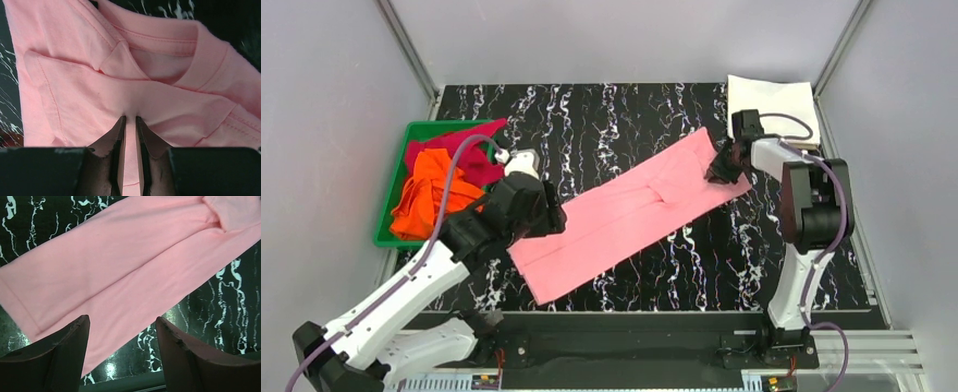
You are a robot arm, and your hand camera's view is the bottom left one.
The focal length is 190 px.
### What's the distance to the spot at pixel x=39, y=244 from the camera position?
11.4 inches.

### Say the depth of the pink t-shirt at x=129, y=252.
13.0 inches.

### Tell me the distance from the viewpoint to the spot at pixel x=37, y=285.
11.4 inches.

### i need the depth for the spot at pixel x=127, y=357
13.4 inches.

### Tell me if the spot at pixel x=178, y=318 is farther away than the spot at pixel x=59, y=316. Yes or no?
Yes.

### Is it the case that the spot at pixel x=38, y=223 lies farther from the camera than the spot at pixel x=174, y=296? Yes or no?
No.

